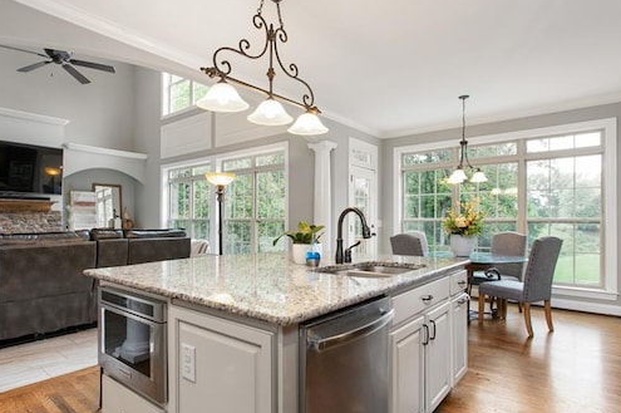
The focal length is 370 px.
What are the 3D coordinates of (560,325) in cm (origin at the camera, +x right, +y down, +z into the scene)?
(276, 134, 433)

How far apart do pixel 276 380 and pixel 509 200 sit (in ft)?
17.6

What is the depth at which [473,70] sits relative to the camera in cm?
404

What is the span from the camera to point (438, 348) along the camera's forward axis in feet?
7.14

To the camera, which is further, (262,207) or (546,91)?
(262,207)

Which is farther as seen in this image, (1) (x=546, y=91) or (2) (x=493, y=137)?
(2) (x=493, y=137)

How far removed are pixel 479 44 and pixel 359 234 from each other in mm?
3295

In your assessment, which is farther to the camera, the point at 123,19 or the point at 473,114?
the point at 473,114

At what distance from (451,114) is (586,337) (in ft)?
10.6

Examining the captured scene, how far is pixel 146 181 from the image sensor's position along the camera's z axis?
8.52 m

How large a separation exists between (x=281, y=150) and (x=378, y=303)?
14.9 feet

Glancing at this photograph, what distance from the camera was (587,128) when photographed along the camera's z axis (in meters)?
5.06

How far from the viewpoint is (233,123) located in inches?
258

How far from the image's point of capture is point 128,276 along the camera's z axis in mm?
1694

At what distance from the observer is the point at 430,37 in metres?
3.29

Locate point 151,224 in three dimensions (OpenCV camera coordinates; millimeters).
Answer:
(-3771, 417, 8353)

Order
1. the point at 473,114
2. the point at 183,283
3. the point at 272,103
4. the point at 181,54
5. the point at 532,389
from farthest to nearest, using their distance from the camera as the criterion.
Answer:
1. the point at 473,114
2. the point at 181,54
3. the point at 532,389
4. the point at 272,103
5. the point at 183,283

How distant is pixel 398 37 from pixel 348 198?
2.77 meters

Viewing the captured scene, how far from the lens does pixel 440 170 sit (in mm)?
6133

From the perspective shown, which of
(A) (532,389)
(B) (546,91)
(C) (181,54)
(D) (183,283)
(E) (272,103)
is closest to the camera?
(D) (183,283)

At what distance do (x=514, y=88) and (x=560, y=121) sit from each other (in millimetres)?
1154

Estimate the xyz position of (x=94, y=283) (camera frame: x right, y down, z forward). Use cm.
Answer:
(-222, 79, 356)

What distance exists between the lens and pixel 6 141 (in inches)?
244
